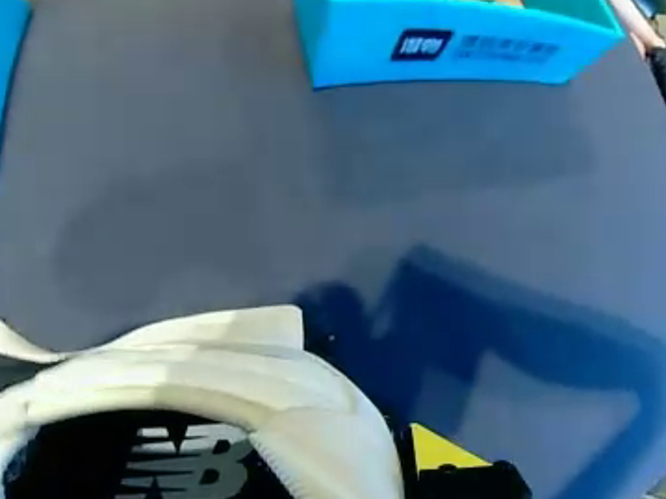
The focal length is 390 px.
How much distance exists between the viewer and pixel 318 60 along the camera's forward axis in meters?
0.36

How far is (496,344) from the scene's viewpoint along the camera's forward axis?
381 mm

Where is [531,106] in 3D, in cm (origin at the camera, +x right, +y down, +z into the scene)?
(25.5, -19.6, 44.6)

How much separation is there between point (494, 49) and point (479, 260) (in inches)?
9.51

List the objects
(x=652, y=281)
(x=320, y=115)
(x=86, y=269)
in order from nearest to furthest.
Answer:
(x=86, y=269) < (x=320, y=115) < (x=652, y=281)

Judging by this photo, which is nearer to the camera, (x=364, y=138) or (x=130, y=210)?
(x=130, y=210)

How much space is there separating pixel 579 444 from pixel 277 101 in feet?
1.78

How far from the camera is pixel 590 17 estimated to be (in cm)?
36.6

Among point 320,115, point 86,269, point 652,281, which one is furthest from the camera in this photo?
point 652,281

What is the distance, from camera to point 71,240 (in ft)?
1.13

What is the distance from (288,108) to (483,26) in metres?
0.22

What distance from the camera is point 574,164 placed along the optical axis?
44.0cm

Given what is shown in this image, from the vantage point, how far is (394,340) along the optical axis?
1.208 ft

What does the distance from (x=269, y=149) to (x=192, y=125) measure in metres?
0.09

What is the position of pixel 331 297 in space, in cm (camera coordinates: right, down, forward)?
(-0.2, 4.5, 36.8)

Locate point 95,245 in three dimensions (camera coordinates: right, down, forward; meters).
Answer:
(-0.243, -0.009, 0.346)

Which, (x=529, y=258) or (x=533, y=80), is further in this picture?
(x=533, y=80)

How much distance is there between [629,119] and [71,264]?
796 millimetres

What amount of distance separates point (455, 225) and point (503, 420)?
221 mm

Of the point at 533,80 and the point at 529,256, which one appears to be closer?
the point at 529,256

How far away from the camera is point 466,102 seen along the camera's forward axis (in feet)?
1.41

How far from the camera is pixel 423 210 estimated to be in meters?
0.40

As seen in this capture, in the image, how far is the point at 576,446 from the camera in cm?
37.0
